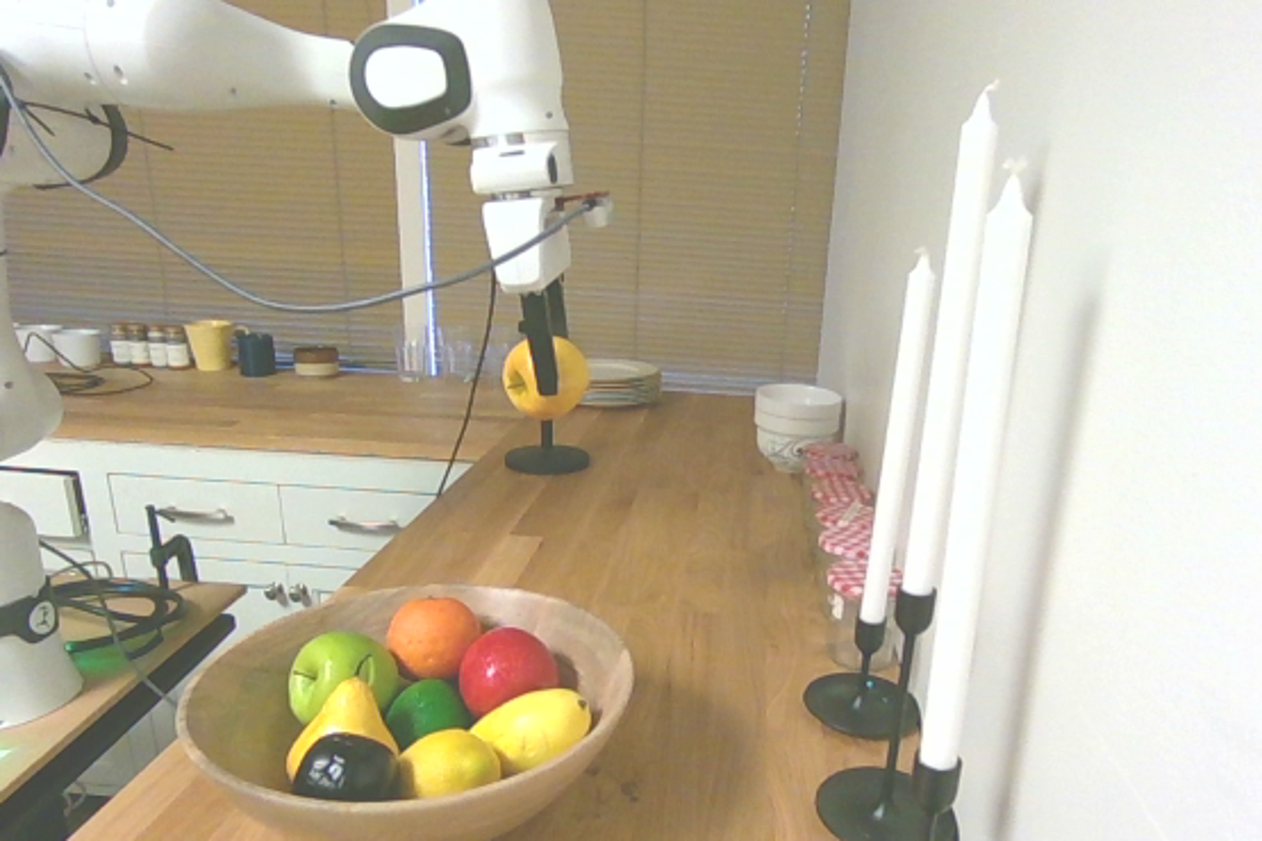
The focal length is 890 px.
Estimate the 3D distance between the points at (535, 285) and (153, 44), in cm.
37.2
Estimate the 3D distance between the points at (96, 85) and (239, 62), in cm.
11.8
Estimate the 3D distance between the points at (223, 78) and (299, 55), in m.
0.080
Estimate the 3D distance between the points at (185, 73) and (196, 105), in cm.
3.5
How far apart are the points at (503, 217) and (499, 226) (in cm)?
0.8
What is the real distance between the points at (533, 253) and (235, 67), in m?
0.342
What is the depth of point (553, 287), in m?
0.875
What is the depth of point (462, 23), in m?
0.734
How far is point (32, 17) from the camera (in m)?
0.742
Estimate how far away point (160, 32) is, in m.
0.748
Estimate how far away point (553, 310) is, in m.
0.883
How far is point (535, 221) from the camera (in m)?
0.730
